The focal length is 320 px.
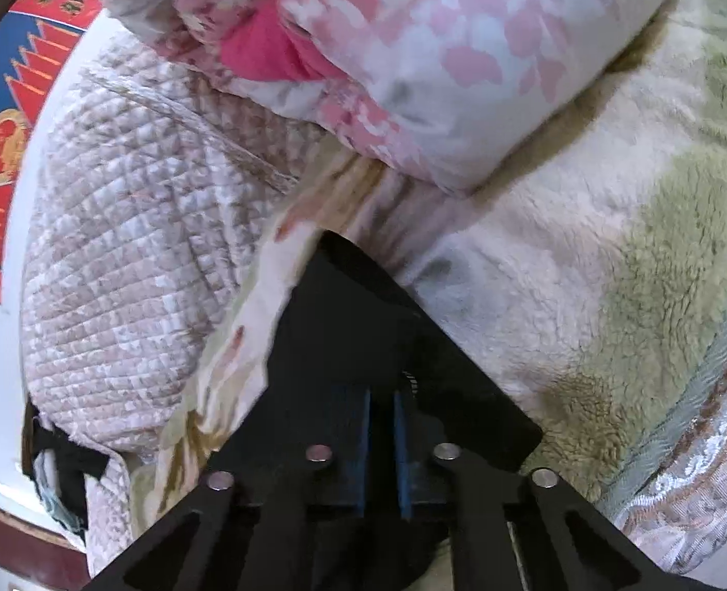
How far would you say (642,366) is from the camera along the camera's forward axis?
0.07 m

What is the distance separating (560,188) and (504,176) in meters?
0.04

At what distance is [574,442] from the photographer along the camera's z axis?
89 mm

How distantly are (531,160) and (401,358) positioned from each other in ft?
0.40

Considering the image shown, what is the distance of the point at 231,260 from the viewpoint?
48.1 cm

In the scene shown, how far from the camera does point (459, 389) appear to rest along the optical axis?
4.76 inches

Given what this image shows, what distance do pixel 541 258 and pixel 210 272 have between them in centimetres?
48.2

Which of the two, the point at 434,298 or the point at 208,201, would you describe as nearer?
the point at 434,298

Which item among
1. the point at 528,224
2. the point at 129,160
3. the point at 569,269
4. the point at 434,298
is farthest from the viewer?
the point at 129,160

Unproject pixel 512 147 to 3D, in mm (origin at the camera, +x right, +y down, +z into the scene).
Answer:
(73, -74, 133)

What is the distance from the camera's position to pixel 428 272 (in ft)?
0.57

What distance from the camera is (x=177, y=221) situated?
420 mm

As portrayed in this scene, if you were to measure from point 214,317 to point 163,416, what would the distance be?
0.28 metres

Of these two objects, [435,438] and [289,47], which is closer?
[435,438]

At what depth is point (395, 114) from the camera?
13.2cm

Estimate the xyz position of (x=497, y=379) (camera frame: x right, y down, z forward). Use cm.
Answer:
(5.6, 3.5, 12.2)

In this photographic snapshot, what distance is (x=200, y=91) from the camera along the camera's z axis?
342mm

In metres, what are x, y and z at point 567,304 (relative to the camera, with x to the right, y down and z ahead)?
(0.077, 0.003, 0.103)

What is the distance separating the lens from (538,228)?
122 mm

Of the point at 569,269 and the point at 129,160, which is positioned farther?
the point at 129,160

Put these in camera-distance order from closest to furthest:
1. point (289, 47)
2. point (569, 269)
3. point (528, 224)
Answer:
point (569, 269) → point (528, 224) → point (289, 47)

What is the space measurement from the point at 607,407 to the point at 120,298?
0.65m

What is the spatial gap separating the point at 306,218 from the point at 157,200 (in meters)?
0.26
